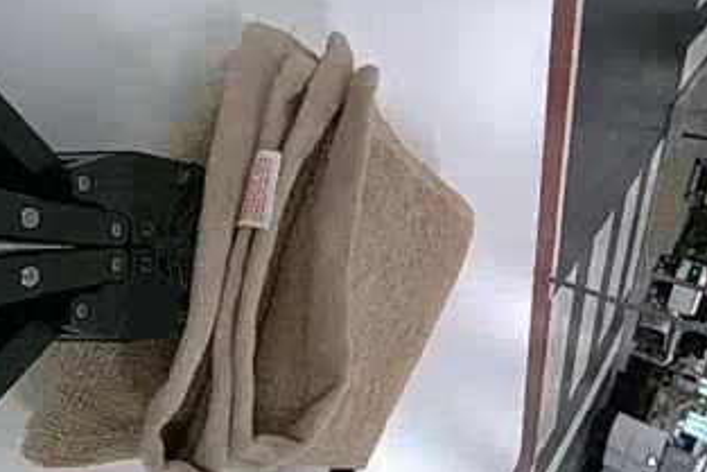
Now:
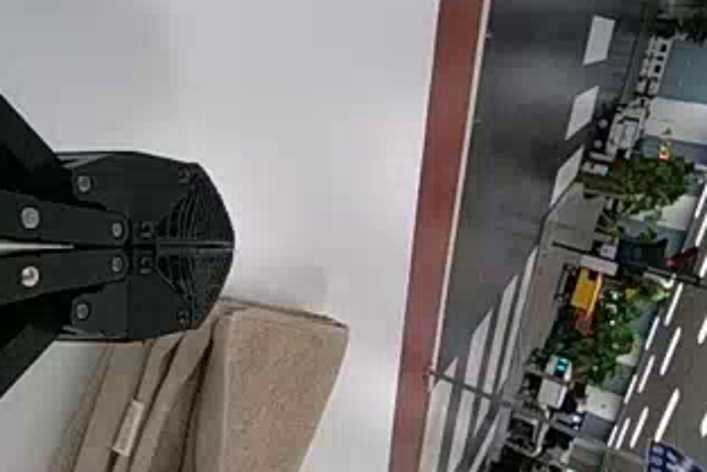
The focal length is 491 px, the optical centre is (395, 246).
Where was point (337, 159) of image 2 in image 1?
out of view
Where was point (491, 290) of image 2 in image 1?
[612, 191]
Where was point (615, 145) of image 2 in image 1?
out of view
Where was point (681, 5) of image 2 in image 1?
out of view
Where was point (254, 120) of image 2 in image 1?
out of view
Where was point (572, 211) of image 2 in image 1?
out of view
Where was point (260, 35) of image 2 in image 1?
out of view
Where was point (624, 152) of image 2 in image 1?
out of view
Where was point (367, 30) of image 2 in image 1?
out of view
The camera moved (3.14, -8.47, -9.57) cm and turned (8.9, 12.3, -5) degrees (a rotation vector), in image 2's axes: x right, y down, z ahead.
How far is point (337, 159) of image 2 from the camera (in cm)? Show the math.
Match in image 1: out of view, so can't triangulate
Depth by eye: about 39.9 cm
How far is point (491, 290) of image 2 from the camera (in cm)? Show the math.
Match in image 1: (612, 191)
Lens distortion: small
With the camera's turn undone = (612, 191) rotated by (-8.9, -12.3, 5) degrees = (495, 282)
Parallax in y = 282 - 290 = -8 px, too small to triangulate
Depth by eye: about 486.6 cm
